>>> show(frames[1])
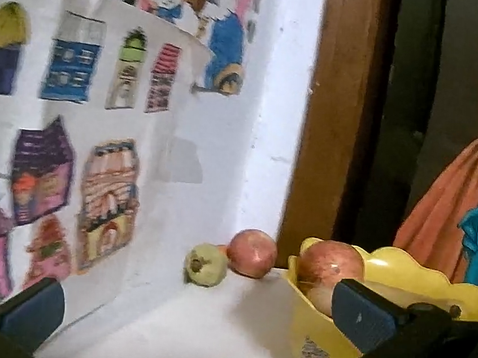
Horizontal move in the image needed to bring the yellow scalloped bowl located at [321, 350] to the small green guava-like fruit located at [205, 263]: left.
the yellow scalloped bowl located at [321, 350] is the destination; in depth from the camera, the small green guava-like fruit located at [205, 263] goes closer
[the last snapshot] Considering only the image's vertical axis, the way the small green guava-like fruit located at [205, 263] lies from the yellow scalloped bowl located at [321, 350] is up.
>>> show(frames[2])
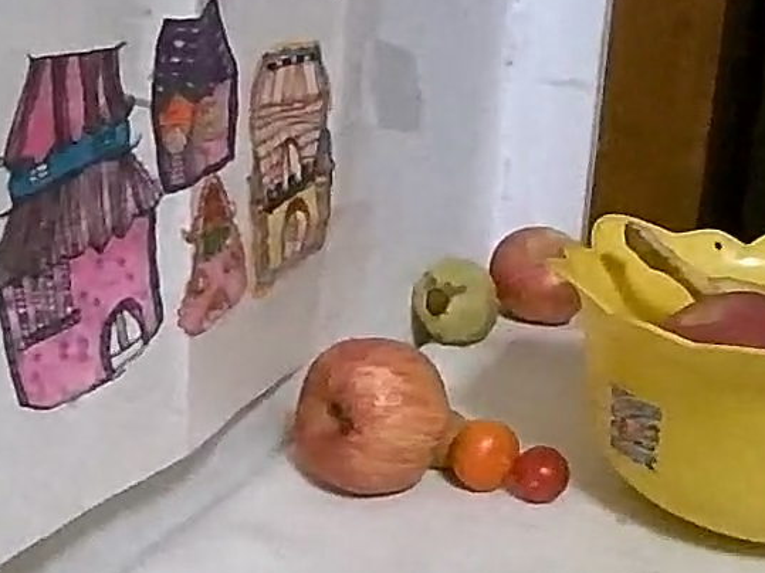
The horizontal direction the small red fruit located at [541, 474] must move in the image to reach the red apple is left.
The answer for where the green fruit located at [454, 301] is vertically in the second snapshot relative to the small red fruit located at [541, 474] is up.
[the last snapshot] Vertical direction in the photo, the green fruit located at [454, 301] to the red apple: down.
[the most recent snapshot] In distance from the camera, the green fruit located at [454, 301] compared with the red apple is farther.
